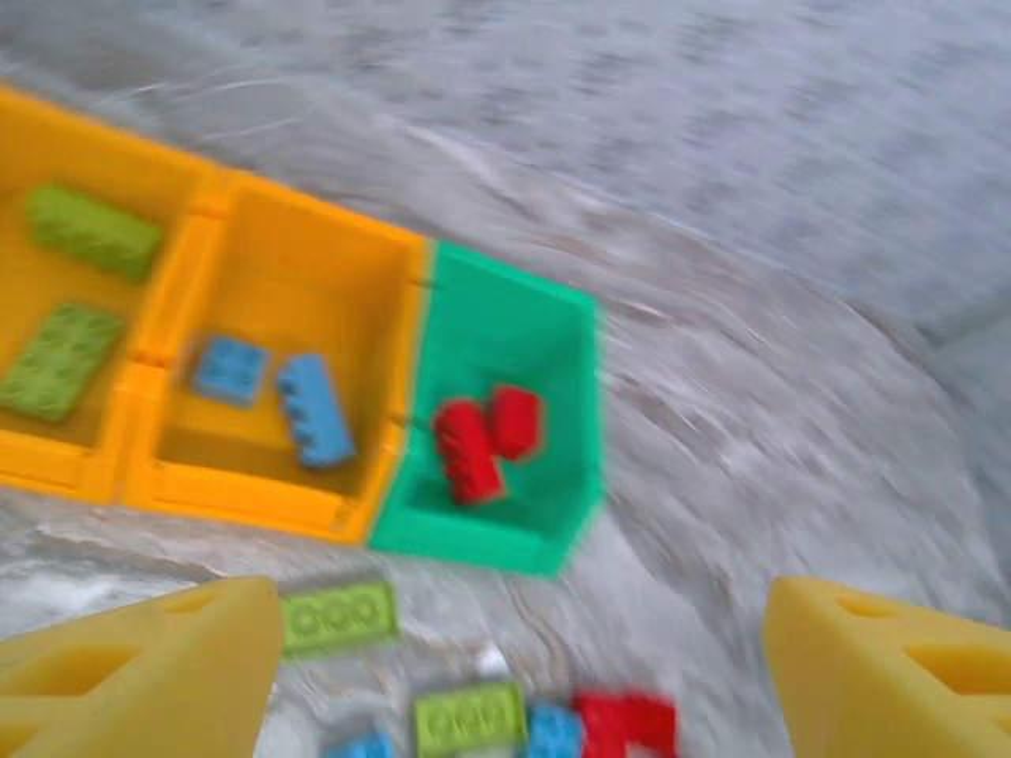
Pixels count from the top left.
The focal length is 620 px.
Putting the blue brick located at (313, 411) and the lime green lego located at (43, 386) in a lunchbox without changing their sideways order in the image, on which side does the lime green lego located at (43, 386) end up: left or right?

left

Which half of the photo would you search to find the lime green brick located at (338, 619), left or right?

left

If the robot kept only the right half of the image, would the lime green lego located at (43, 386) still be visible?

no

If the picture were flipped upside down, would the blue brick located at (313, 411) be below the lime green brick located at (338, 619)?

yes

